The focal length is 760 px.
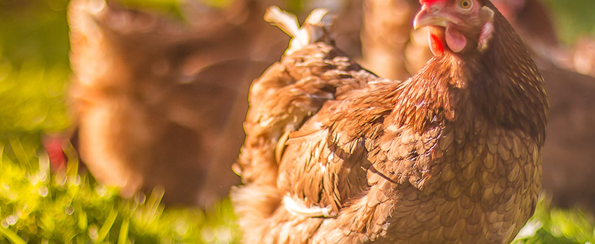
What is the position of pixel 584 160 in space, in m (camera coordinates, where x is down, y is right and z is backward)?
(0.18, 1.33, -3.43)

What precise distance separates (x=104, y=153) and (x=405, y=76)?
1593mm

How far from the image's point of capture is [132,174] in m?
3.93

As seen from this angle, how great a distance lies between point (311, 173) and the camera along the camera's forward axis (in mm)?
2282

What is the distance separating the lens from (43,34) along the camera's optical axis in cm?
699

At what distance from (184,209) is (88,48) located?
984 mm

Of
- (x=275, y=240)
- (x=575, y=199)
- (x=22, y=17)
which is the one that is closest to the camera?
(x=275, y=240)

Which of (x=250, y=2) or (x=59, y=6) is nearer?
(x=250, y=2)

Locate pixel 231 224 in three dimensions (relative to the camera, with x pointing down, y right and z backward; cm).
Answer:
(45, -29, -343)

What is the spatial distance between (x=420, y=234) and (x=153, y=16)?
3.23 metres

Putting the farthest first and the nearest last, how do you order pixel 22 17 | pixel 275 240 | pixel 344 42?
pixel 22 17 > pixel 344 42 > pixel 275 240

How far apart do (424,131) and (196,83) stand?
2.18 meters

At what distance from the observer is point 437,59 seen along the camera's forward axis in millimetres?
2004

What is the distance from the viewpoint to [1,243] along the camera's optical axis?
2891mm

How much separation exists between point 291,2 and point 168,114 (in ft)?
12.8

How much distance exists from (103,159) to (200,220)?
67 cm

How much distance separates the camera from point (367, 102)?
7.26ft

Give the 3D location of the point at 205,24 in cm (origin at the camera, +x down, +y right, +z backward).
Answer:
(-60, -56, -469)

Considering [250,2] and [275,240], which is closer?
[275,240]

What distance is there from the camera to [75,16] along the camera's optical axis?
4089mm

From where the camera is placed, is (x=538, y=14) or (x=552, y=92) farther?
(x=538, y=14)

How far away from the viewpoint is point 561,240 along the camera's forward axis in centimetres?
303

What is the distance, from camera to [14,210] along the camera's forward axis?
2.99 metres
